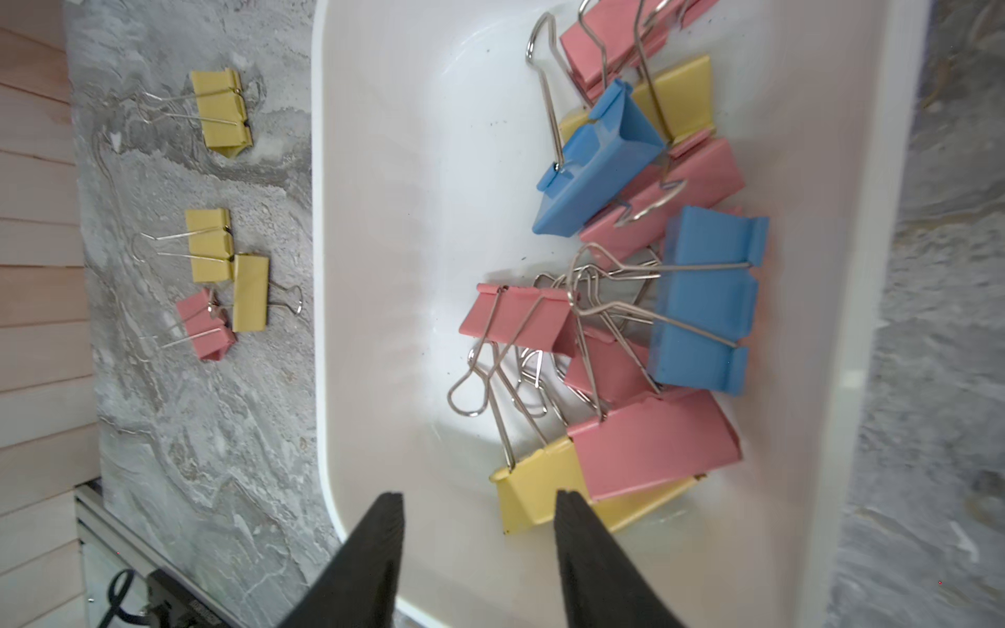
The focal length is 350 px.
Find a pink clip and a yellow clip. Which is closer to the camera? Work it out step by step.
Pink clip: at (668, 437), depth ~ 12.1 cm
Yellow clip: at (221, 105), depth ~ 24.2 cm
Depths: 12.1 < 24.2
Closer to the camera: pink clip
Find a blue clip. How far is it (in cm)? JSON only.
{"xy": [612, 147], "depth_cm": 11.3}
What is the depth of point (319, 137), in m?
0.132
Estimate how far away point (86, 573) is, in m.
0.477
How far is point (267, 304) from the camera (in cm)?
26.2
